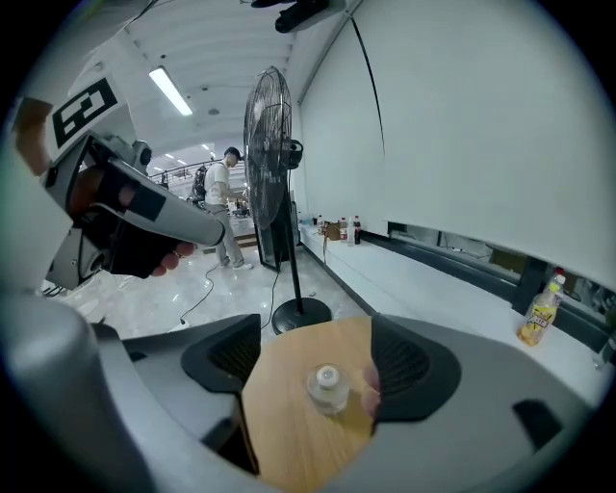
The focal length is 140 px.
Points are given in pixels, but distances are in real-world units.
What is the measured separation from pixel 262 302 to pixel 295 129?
102.03 inches

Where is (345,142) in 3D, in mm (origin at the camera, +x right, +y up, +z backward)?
(305, 912, -1119)

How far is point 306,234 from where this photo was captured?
7.004 feet

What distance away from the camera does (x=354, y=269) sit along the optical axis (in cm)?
100.4

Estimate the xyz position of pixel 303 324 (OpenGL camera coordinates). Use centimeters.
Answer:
(-4.5, -50.9, -86.7)

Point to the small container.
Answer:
[328, 387]

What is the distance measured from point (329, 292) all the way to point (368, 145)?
47.51 inches

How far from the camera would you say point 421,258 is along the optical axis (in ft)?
2.52

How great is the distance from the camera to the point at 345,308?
102.6 cm

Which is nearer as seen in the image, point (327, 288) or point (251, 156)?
point (251, 156)

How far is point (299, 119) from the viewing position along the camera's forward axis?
2.02 m

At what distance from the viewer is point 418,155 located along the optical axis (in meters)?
0.56

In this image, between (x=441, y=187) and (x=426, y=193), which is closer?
(x=441, y=187)

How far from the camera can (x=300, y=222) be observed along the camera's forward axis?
251.7cm

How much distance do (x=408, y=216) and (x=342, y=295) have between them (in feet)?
2.65

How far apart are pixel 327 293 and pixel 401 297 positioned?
28.04 inches

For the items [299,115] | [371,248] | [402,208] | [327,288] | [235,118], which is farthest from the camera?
[235,118]

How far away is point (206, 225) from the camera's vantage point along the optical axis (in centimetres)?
10.7
